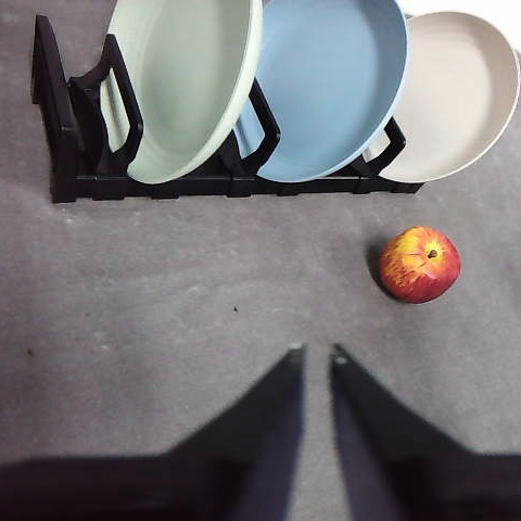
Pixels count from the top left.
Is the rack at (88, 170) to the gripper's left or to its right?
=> Left.
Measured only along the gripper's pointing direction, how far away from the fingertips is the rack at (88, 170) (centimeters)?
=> Approx. 27.2 cm.
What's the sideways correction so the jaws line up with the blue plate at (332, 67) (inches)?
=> Right: 0.6 in.
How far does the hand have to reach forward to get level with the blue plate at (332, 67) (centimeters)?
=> Approx. 38.9 cm.
